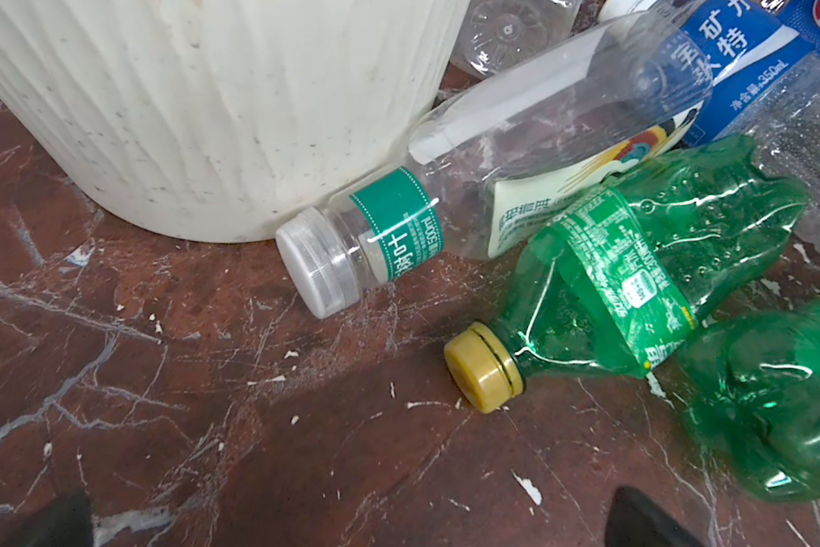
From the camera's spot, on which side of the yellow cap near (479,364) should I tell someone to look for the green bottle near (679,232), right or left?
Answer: Right.
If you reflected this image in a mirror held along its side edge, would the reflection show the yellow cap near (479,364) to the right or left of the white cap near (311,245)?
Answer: Left.
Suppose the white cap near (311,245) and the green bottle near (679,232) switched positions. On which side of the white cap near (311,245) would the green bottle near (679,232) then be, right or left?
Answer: Left.
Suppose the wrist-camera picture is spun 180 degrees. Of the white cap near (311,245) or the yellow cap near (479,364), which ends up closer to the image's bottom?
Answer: The white cap.
